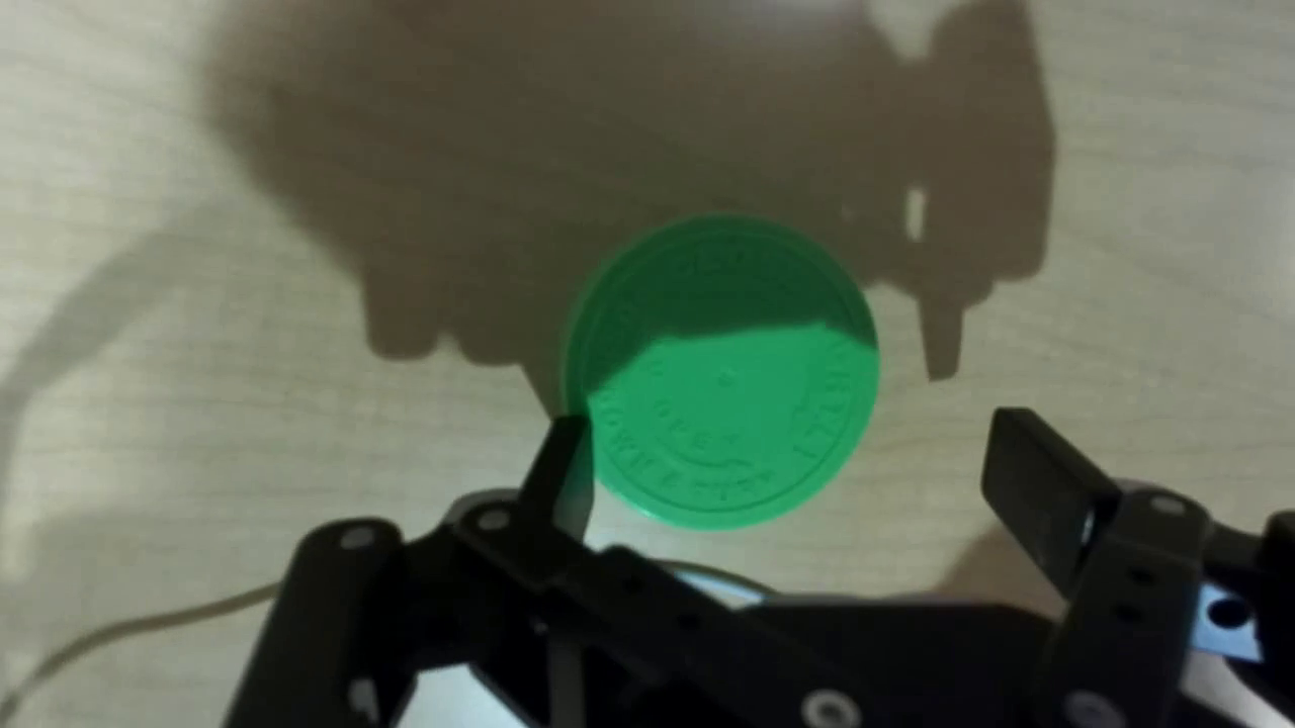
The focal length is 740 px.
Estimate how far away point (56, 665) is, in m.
0.167
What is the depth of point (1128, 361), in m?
0.197
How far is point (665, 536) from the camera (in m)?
0.186
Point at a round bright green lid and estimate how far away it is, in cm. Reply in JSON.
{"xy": [721, 365], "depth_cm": 16.7}
